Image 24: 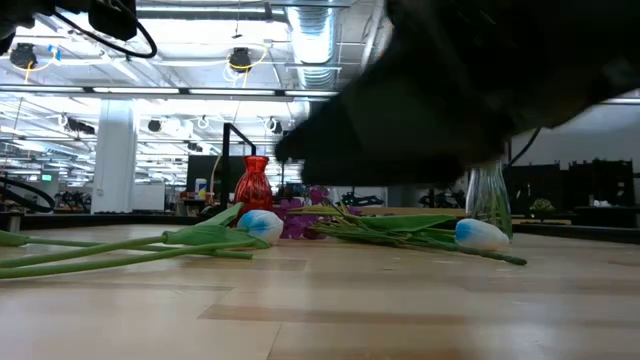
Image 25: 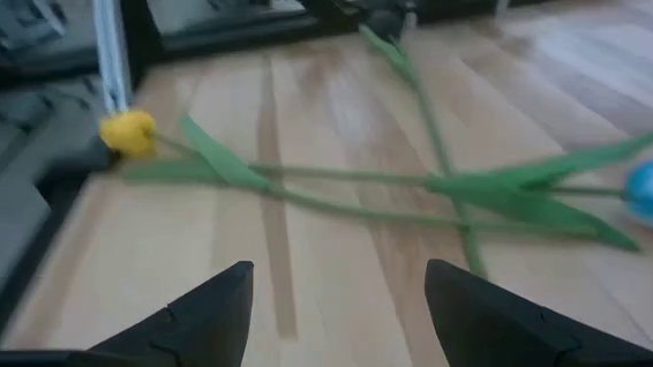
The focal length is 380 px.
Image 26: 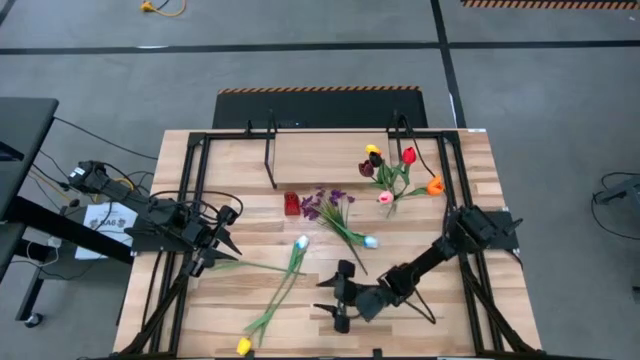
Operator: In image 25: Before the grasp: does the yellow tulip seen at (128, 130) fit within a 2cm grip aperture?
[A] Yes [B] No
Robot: B
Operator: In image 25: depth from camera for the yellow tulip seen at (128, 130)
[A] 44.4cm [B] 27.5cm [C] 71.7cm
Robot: B
